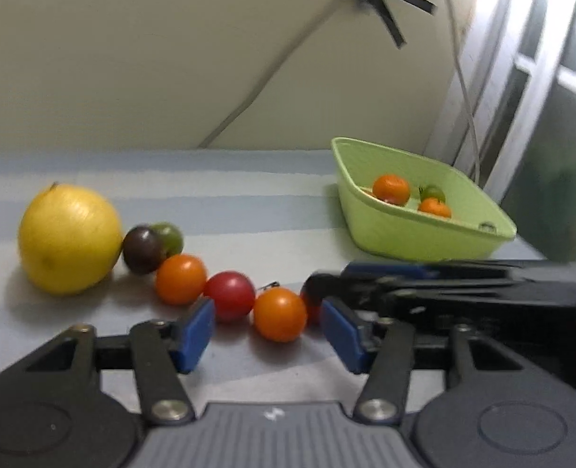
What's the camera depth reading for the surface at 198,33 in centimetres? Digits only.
33.4
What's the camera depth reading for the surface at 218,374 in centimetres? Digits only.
16.6
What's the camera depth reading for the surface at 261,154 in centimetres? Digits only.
44.0
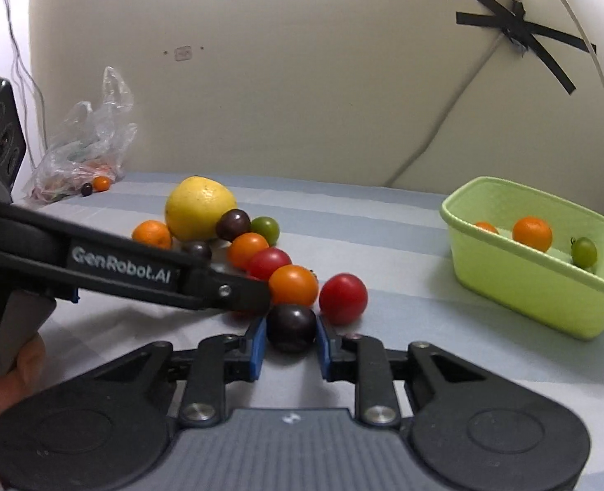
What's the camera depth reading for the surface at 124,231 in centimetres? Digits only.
30.6
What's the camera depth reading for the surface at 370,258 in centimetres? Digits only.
24.3
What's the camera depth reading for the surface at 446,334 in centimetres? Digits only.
16.5
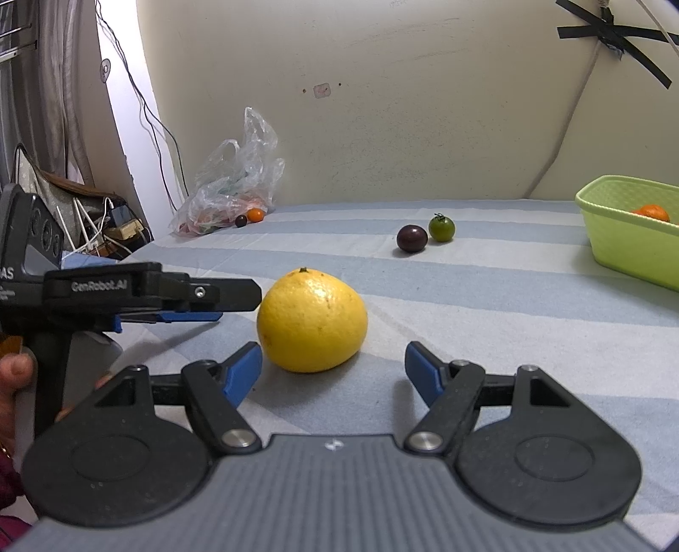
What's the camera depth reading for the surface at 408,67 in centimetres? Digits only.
40.8
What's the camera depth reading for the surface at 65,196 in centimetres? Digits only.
66.4
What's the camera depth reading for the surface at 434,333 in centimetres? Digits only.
18.7
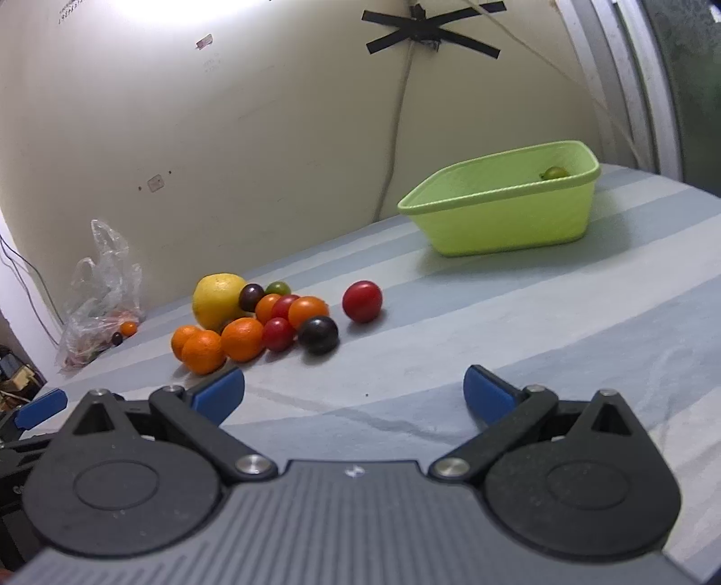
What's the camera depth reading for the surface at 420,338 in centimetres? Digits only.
19.9
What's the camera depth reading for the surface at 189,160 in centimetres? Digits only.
48.1
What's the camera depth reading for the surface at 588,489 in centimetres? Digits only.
4.0
